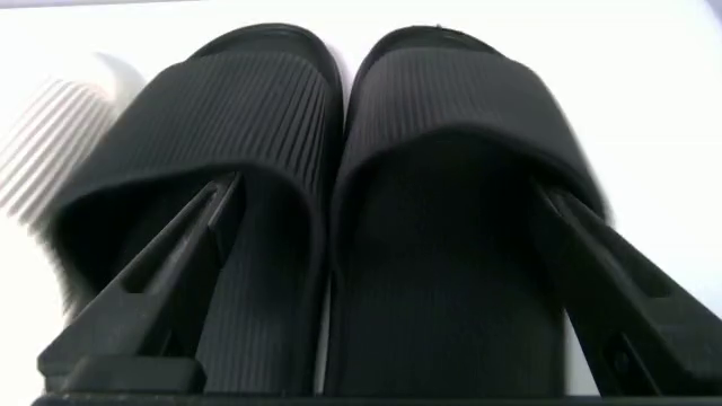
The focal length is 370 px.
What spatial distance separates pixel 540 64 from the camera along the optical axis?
0.596ft

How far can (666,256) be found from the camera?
0.183 metres

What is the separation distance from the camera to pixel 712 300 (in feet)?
0.561
